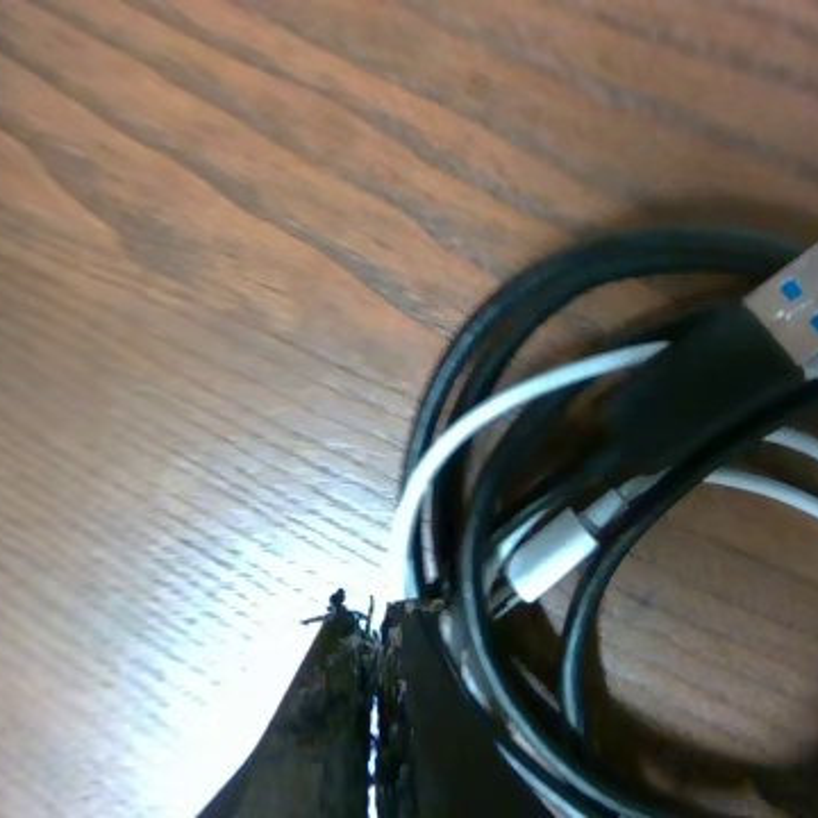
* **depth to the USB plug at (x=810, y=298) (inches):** 4
